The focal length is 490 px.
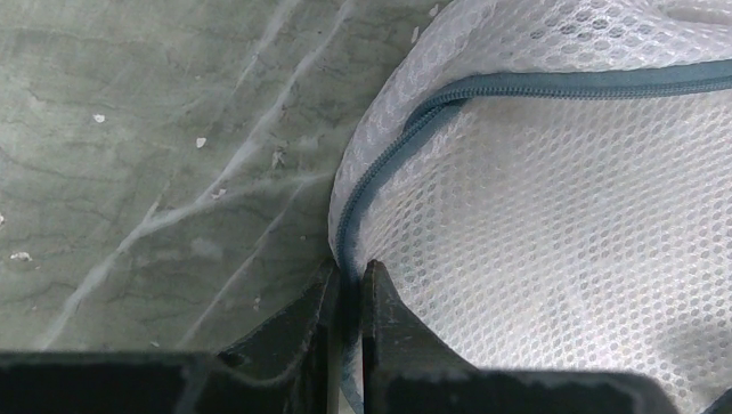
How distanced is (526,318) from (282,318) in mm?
98

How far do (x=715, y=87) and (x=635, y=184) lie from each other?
3.7cm

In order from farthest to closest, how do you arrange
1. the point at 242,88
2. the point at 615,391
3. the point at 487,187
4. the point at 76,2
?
1. the point at 487,187
2. the point at 242,88
3. the point at 76,2
4. the point at 615,391

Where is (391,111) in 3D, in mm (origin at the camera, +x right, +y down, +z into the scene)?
(7, -26, 134)

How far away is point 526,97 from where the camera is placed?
0.448 ft

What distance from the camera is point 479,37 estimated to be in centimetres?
12.6

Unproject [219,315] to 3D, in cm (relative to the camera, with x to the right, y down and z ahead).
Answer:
(-4.2, 3.1, 14.2)

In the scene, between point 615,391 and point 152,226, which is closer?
point 615,391

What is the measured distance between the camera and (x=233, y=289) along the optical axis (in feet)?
0.465

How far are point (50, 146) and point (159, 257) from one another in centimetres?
3.6

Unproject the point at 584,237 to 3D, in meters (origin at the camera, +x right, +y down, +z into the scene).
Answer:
(0.071, 0.010, 0.158)

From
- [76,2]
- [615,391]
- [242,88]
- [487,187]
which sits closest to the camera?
[615,391]

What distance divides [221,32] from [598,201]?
0.393ft

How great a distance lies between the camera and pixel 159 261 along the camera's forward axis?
0.427ft

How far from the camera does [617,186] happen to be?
15.1cm

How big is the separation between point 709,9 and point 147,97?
153 mm

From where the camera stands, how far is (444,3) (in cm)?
14.4

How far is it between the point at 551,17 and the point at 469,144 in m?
0.039

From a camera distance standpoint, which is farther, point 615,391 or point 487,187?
point 487,187

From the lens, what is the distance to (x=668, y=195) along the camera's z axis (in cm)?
15.2

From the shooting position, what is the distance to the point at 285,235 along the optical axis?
144mm

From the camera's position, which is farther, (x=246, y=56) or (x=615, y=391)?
(x=246, y=56)

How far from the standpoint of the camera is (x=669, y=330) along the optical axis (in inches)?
6.40
